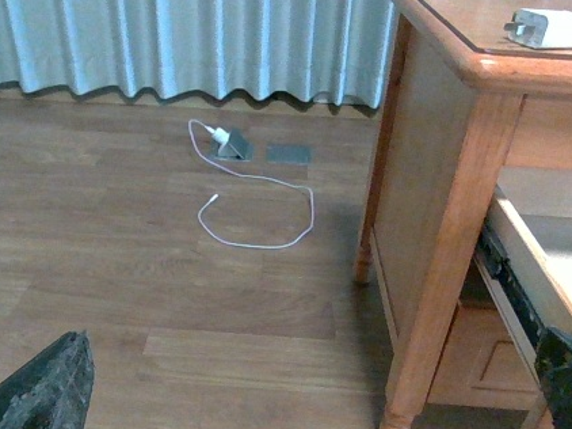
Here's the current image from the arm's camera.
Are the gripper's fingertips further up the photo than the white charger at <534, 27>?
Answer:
no
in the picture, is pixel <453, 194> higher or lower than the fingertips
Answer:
higher
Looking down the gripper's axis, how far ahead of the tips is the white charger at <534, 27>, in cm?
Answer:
34.3 centimetres
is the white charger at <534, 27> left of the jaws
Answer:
no
